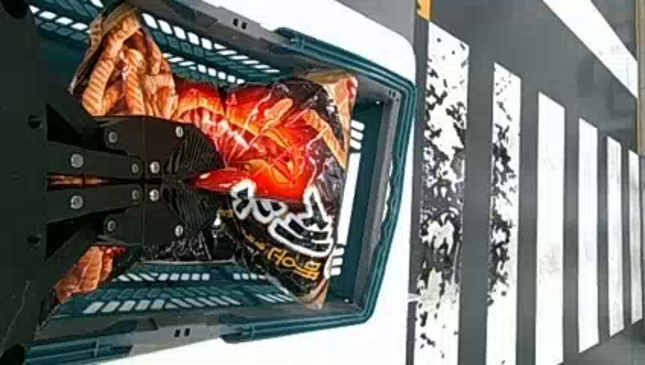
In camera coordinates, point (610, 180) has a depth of 3872 mm.
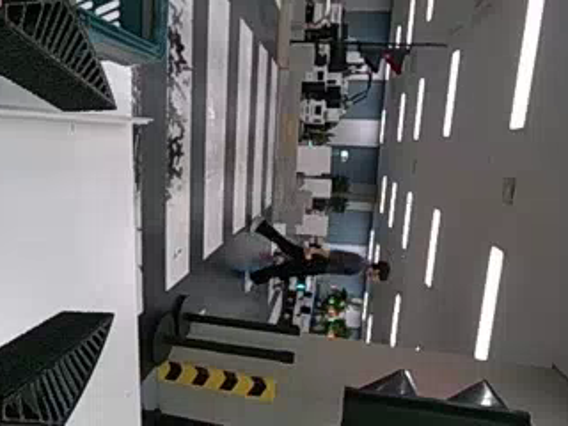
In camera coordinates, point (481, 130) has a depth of 4705 mm.
